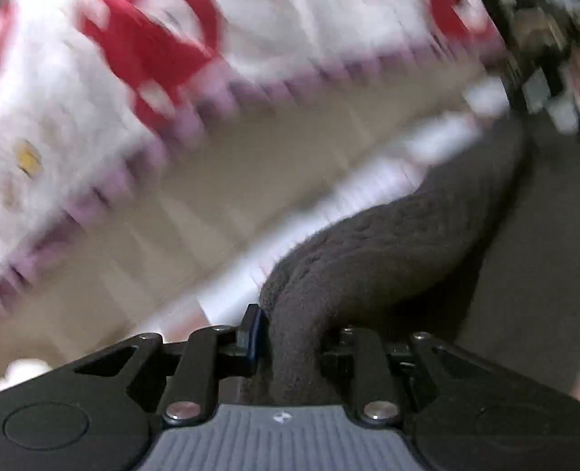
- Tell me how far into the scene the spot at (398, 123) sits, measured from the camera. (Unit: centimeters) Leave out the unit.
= 56.9
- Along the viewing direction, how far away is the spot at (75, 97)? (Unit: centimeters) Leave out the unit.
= 35.7
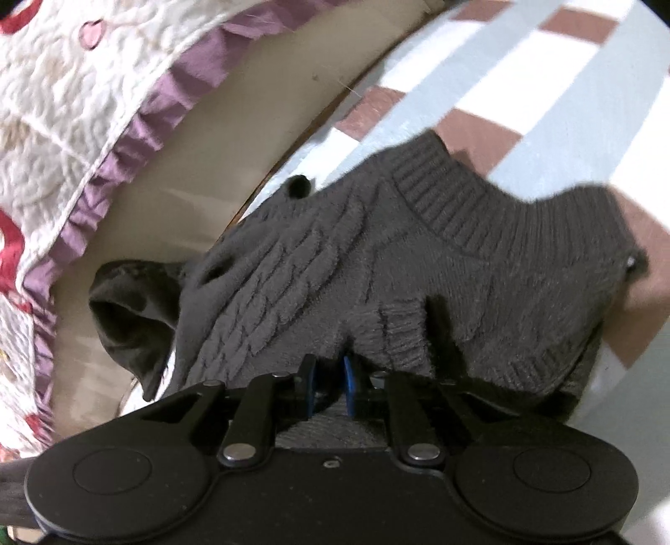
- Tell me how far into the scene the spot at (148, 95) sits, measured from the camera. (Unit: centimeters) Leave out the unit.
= 21.4
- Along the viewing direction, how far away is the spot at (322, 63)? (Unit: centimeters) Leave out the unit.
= 29.2
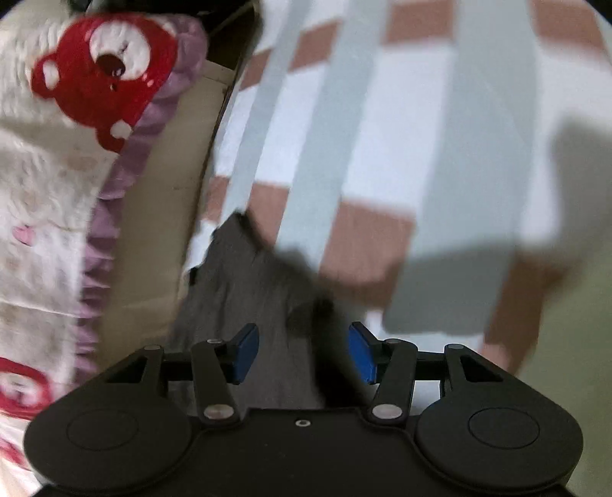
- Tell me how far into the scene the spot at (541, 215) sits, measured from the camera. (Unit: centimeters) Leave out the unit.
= 9.9
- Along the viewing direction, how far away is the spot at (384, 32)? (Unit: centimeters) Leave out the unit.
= 17.1
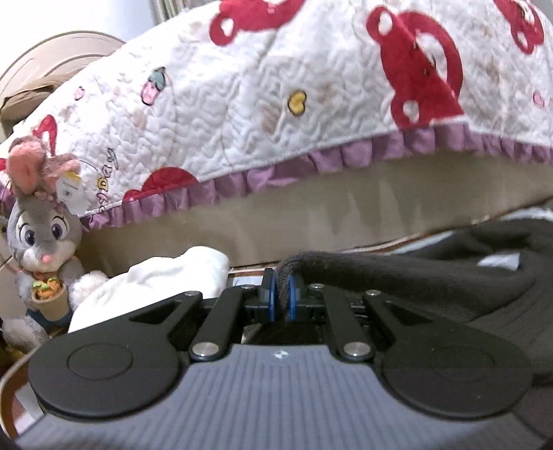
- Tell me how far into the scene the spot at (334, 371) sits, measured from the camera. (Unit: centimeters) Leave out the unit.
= 5.2
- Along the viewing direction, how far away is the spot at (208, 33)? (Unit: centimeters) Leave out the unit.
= 38.4
